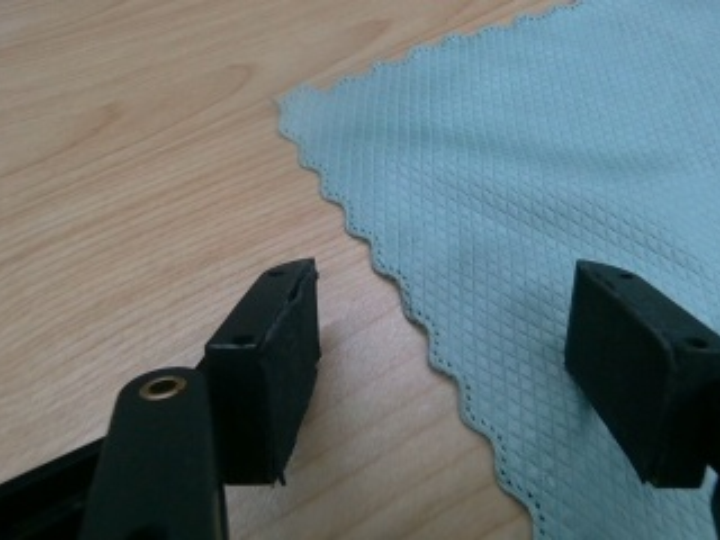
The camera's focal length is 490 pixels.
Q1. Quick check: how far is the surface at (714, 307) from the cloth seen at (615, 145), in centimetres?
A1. About 6 cm.

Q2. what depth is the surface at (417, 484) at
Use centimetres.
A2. About 9 cm.

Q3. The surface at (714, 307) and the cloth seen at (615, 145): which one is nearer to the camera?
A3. The surface at (714, 307).

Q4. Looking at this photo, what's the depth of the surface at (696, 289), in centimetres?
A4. About 10 cm.

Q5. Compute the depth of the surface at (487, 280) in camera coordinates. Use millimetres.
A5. About 115 mm.

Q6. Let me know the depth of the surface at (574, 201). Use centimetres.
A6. About 12 cm.

